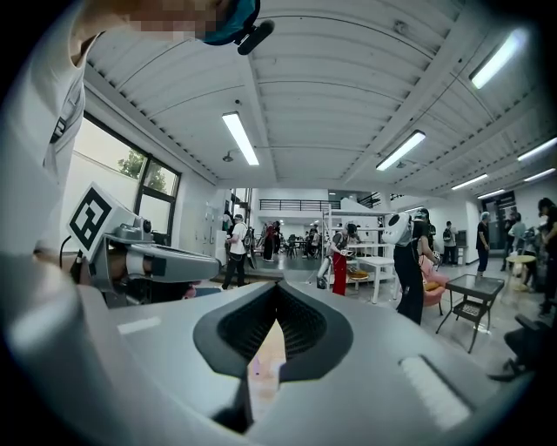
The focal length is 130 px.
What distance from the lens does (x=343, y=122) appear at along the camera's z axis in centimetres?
161.2

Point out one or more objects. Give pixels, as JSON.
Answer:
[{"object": "white ribbed ceiling", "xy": [348, 78]}]

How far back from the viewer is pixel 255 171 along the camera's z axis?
342.9 centimetres

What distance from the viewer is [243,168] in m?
3.288

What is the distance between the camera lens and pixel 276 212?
4.885 metres

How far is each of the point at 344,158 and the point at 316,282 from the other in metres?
3.003

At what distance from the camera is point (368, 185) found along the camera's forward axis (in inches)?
138.80

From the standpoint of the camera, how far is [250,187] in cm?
384.4

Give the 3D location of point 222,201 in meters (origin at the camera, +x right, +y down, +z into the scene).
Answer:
(-1.980, -0.602, 4.386)

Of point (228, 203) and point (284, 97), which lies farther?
point (228, 203)

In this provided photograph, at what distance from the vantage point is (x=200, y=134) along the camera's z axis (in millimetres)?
1925

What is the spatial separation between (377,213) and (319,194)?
2.338 metres

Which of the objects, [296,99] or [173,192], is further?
[173,192]

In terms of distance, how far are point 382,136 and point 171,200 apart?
14.338 feet

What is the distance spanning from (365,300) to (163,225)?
4422 millimetres

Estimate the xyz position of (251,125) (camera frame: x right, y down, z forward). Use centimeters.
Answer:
(-42.7, -149.0, 181.2)

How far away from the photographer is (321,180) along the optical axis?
3.684 meters

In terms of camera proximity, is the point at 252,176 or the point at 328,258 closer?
the point at 328,258
